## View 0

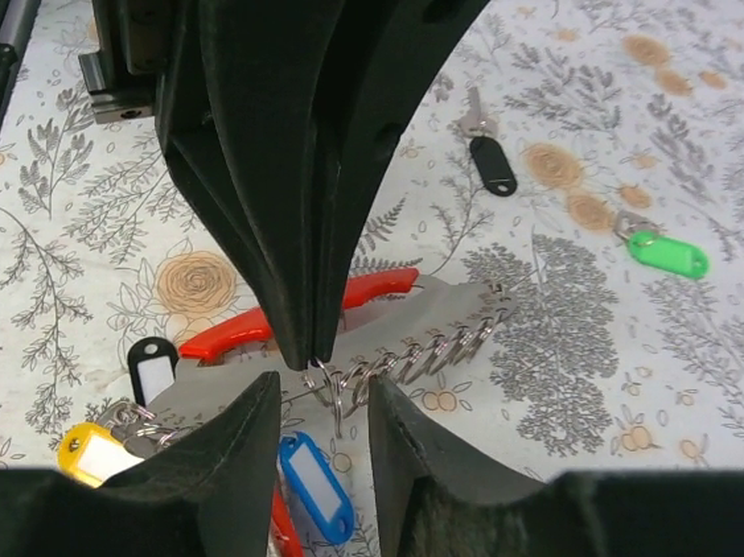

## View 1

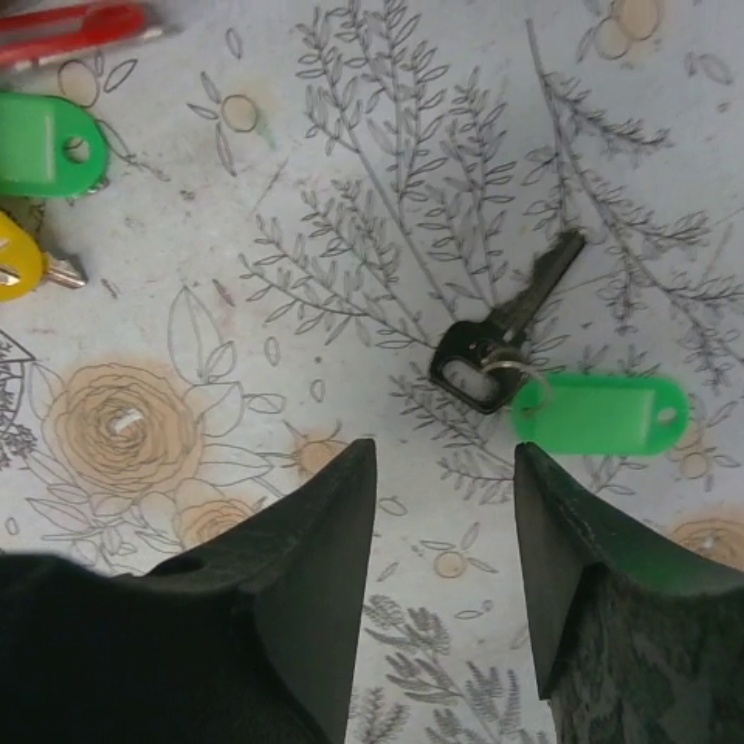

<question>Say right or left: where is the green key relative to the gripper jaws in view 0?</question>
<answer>Right</answer>
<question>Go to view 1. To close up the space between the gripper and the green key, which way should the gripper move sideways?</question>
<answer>Left</answer>
